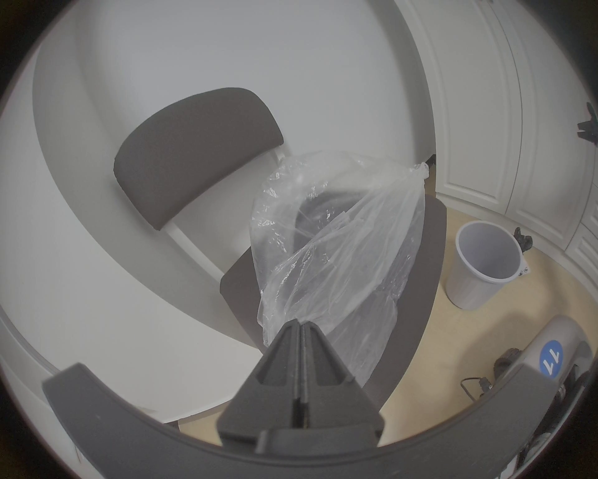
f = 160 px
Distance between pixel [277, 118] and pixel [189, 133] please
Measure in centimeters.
27.4 centimeters

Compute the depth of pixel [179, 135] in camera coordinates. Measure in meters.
0.231 meters

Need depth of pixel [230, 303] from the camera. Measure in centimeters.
29.3 centimeters

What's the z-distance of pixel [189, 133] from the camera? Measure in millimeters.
243 millimeters

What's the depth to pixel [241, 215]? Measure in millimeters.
475 millimeters

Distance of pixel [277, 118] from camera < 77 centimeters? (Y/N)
Y

